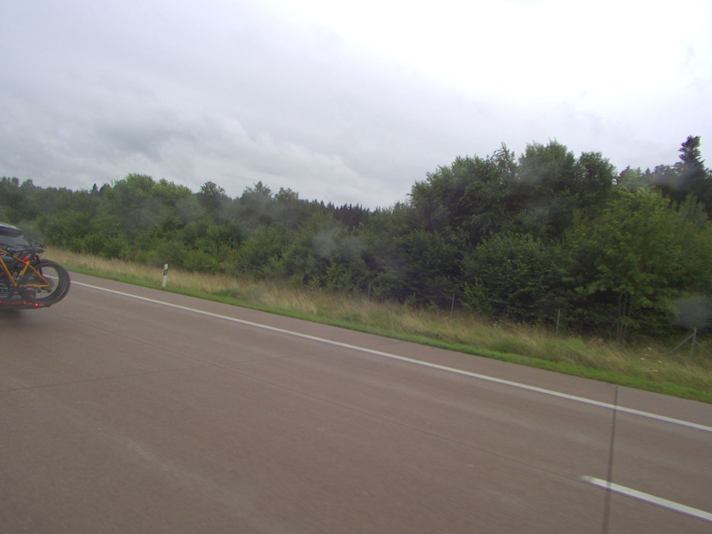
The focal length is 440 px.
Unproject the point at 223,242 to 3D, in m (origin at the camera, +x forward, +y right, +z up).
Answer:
(40.71, -12.22, 2.17)

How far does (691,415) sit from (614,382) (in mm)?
2462

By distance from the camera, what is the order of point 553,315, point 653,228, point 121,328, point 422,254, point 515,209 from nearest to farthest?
point 121,328 → point 653,228 → point 553,315 → point 422,254 → point 515,209

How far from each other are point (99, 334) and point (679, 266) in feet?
77.2

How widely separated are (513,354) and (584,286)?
1330 centimetres

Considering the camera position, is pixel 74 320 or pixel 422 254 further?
pixel 422 254

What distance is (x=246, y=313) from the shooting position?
45.1 ft

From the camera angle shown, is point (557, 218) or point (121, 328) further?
point (557, 218)

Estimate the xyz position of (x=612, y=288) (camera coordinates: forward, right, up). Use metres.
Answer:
(22.33, 13.06, -1.06)

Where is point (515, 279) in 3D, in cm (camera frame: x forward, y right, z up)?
(2372, 861, -67)

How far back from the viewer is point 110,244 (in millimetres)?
43971

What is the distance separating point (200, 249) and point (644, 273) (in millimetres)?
34825

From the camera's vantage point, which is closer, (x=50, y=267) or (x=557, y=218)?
(x=50, y=267)

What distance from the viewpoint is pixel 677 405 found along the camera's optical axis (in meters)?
7.84

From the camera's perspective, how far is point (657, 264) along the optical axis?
19780 mm

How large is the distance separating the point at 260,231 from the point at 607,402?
35477 mm

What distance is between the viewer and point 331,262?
3208 centimetres

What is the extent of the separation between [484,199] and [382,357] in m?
22.2

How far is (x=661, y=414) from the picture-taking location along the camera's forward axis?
7032mm

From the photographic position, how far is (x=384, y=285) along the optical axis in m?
29.8

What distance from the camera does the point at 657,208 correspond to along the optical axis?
82.9 feet

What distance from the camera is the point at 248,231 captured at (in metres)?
42.1

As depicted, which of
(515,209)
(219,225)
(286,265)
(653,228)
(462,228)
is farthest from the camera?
(219,225)
